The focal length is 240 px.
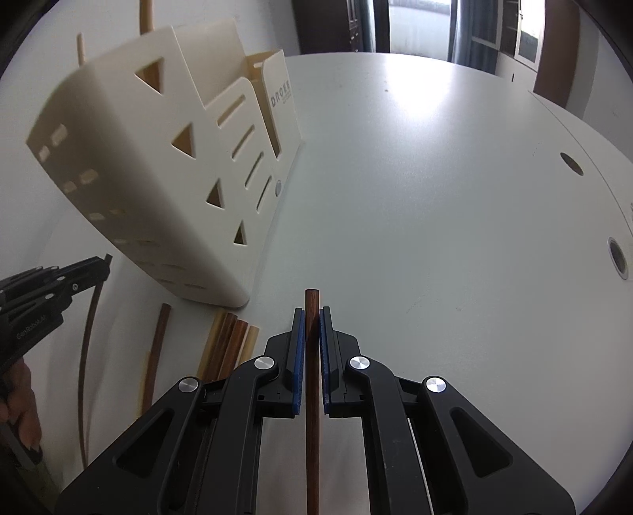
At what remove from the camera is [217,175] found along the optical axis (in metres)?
0.117

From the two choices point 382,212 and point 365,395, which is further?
point 382,212

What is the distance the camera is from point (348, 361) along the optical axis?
0.257ft

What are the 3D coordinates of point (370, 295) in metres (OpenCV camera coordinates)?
(0.036, 0.023, 0.156)

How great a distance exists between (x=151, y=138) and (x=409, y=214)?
0.179 metres

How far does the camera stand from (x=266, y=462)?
4.27 inches

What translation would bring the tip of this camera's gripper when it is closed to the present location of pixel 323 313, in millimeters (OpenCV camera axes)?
(3, -9, -9)

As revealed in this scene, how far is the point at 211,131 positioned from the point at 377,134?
21.0cm

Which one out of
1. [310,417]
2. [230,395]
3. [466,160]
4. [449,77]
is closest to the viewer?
[230,395]

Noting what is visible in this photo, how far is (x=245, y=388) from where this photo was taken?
0.212 ft

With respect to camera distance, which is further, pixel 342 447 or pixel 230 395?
pixel 342 447

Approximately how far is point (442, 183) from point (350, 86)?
0.291m

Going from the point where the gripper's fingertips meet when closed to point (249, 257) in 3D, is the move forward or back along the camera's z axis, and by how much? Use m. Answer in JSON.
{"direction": "forward", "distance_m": 0.036}

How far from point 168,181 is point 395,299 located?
143 mm

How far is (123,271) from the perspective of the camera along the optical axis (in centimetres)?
22.9

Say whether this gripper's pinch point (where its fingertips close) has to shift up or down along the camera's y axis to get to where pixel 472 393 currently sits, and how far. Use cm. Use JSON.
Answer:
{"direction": "down", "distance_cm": 4.4}

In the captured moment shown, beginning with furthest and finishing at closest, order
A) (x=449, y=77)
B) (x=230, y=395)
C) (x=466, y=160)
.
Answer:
(x=449, y=77)
(x=466, y=160)
(x=230, y=395)

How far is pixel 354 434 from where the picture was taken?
0.111 metres

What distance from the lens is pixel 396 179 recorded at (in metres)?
0.206

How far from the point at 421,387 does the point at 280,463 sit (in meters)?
0.108

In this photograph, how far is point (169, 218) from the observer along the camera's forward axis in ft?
0.293

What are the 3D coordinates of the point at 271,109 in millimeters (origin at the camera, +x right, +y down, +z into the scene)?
(-35, -118, 162)

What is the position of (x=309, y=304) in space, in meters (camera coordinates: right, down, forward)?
(-0.003, 0.024, 0.129)

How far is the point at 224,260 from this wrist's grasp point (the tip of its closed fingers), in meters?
0.064

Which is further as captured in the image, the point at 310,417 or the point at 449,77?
the point at 449,77

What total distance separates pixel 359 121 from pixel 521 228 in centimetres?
22.9

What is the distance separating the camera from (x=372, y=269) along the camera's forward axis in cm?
16.5
